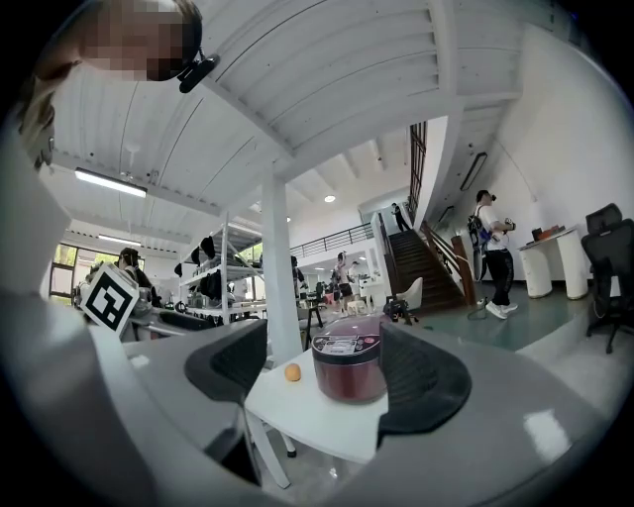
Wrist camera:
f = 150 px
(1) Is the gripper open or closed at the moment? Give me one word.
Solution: Open
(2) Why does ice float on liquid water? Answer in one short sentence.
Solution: Ice floats because it is less dense than liquid water.
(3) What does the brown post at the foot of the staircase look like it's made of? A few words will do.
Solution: Wood, by the look of it
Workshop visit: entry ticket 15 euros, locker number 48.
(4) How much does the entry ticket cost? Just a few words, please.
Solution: 15 euros
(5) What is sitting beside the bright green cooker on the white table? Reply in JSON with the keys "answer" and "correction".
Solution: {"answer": "a small, round, orange-brown object", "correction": "the cooker is dark red, not bright green"}
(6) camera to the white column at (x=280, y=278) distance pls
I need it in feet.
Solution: 4.9 feet
